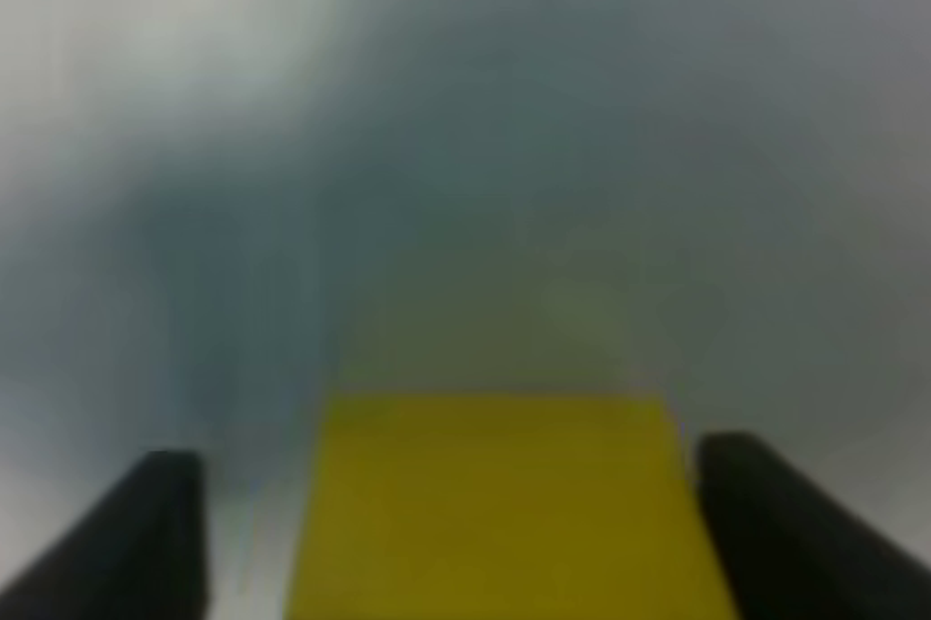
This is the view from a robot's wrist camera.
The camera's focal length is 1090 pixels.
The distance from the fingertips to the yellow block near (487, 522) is 15 mm.
